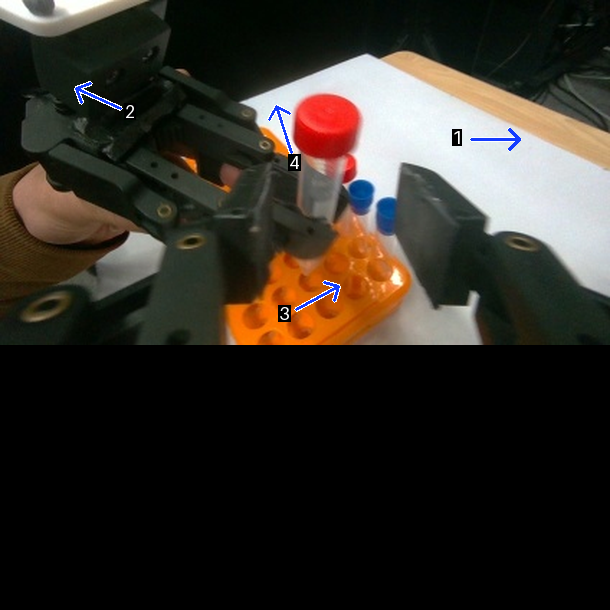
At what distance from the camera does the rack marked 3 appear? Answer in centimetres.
roughly 21.9 centimeters
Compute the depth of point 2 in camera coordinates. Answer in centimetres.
roughly 12.2 centimeters
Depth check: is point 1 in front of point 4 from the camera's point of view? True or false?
true
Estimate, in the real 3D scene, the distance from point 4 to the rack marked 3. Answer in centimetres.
roughly 33.8 centimeters
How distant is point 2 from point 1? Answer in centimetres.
roughly 43.2 centimeters
